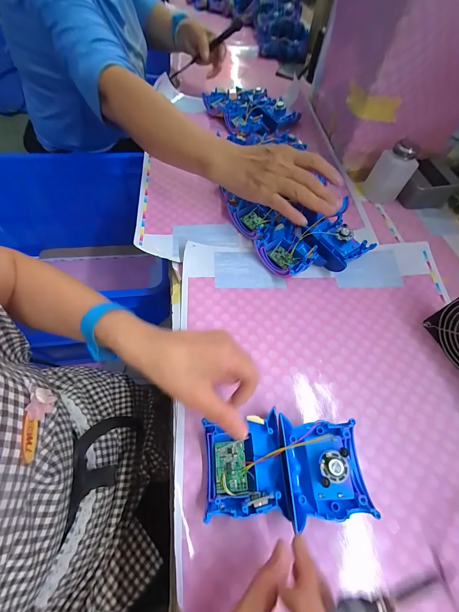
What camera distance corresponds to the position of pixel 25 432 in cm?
20.2

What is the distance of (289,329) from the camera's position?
1.190 ft

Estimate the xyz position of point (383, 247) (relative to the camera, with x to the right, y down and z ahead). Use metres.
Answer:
(0.260, -0.100, 0.438)

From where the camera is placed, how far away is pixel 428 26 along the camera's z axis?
354mm

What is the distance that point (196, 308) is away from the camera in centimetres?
36.5

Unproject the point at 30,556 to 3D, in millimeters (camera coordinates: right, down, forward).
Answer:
(-184, 232, 239)

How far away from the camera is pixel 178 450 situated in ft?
0.915

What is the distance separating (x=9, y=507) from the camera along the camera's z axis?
17.9 centimetres

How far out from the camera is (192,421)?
290mm

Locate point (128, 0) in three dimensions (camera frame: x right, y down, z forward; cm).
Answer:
(-22.6, -68.1, 57.8)

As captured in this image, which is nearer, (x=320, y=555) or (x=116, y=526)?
(x=320, y=555)

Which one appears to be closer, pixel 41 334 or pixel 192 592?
pixel 192 592

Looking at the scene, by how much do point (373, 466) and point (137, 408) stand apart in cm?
37.0

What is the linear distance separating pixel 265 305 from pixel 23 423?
11.46 inches

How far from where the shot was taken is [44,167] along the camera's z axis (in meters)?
0.704

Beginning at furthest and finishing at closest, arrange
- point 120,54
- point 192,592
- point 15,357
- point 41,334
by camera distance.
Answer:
point 120,54, point 41,334, point 15,357, point 192,592

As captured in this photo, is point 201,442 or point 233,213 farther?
point 233,213

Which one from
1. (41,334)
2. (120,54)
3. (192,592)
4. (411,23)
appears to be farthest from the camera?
(120,54)

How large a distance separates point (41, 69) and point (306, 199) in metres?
0.677

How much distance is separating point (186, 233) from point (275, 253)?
153mm

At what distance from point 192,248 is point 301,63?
99.2 cm

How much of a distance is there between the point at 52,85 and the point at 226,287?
2.113 feet

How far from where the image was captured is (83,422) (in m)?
0.360
